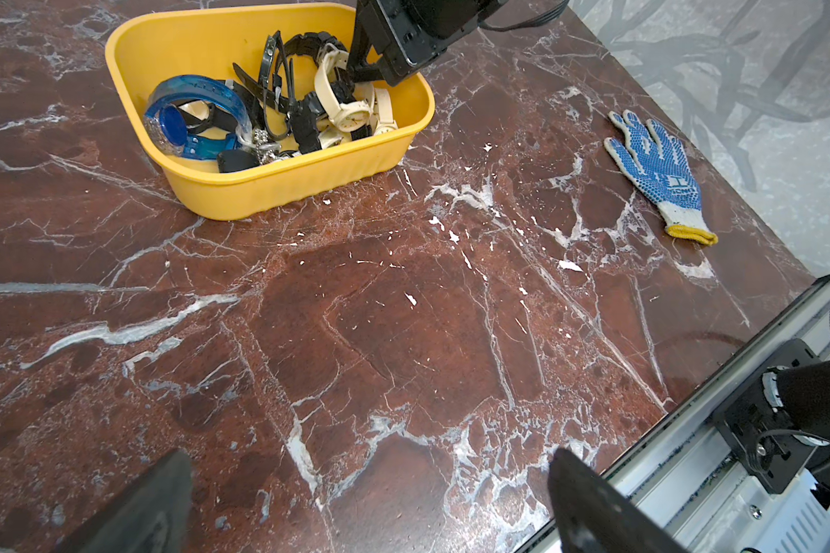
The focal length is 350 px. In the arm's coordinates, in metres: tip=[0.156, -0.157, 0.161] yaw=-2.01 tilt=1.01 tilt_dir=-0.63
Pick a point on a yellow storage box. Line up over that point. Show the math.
Yellow storage box: at (159, 47)
Going straight down, the gripper lands at: (304, 477)
Error right in the picture ≈ -0.151 m
Error up in the picture ≈ 0.288 m
Picture right, in the arm's axes = (cos(yaw), sin(yaw)) = (cos(-2.01), sin(-2.01)) = (-0.425, -0.905)
Picture up, in the arm's axes = (-sin(yaw), cos(yaw)) = (0.905, -0.425)
Move = error right × picture right + error up × picture up = -0.151 × (-0.425, -0.905) + 0.288 × (0.905, -0.425) = (0.325, 0.014) m
Goal = tip + move = (0.156, -0.157) + (0.325, 0.014) = (0.481, -0.143) m
Distance to move = √(0.325² + 0.014²) = 0.325 m
Already lined up (within 0.02 m)? 0.325 ≥ 0.02, so no
